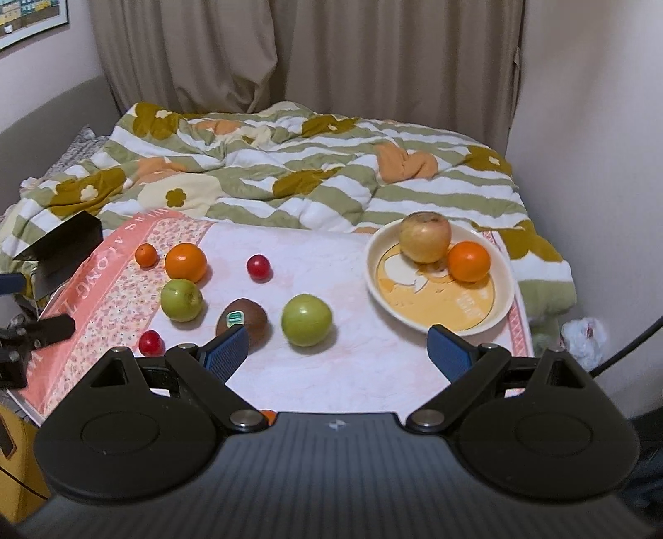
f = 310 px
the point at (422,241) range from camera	0.377 m
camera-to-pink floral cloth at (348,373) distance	0.307 m
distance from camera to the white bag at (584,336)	0.587 m
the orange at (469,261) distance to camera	0.368 m
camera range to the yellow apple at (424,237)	0.376 m
